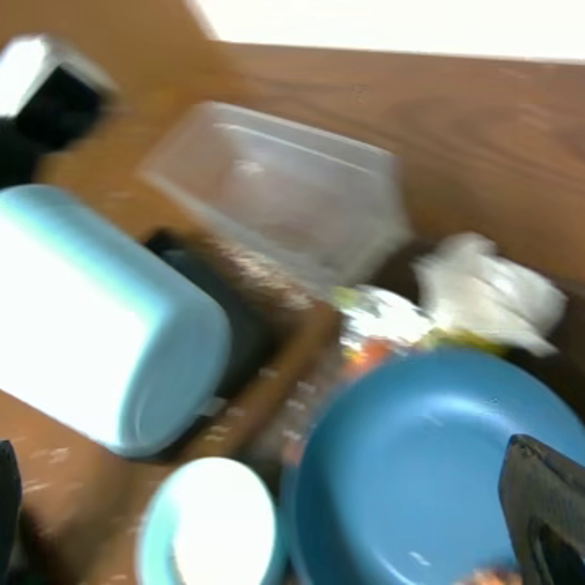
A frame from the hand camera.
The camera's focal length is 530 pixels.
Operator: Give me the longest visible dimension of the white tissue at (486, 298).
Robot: 5.0 inches.
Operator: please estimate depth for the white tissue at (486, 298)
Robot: 16.4 inches.
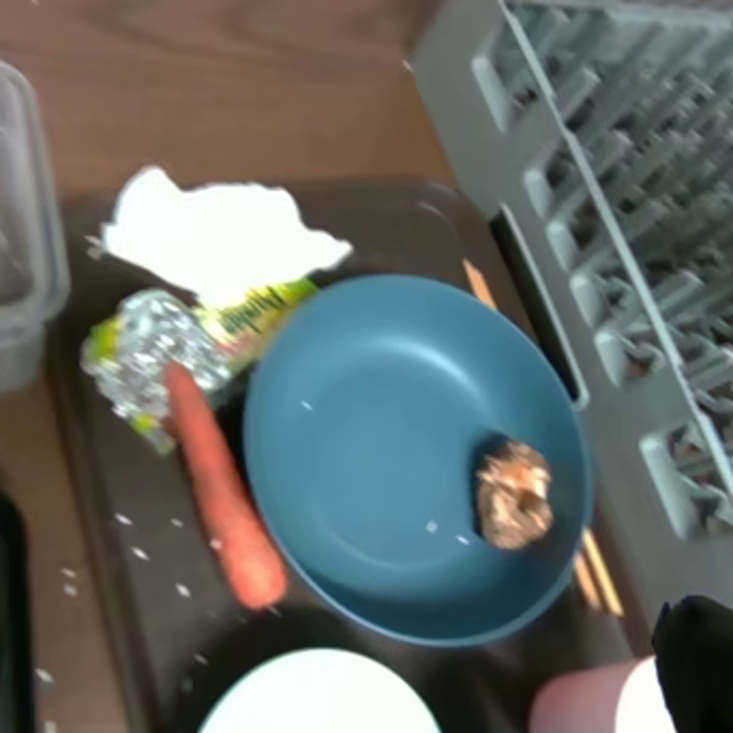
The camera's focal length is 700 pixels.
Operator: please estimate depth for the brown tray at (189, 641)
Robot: 13.2 inches.
